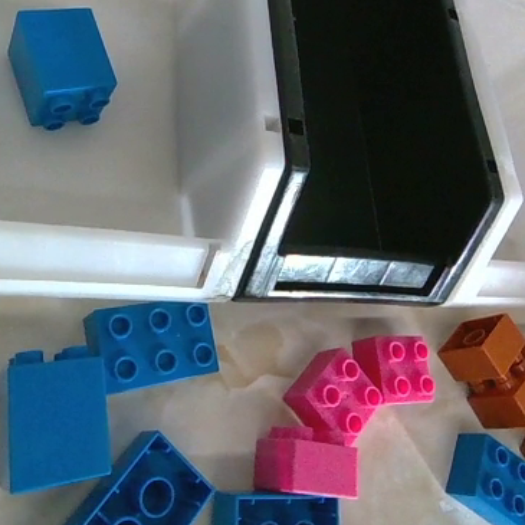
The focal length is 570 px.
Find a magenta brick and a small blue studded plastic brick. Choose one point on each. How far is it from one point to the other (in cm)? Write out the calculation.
Magenta brick: pixel (393, 361), depth ≈ 27.0 cm
Small blue studded plastic brick: pixel (150, 345), depth ≈ 22.0 cm
Gap across the image ≈ 11.0 cm
Depth gap = 27.0 − 22.0 = 5.0 cm
Straight-line distance = √(gap across the image² + depth gap²) = √(11.0² + 5.0²) = 12.1 cm
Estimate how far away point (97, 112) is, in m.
0.252
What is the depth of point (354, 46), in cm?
35.5
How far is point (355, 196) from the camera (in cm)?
32.3
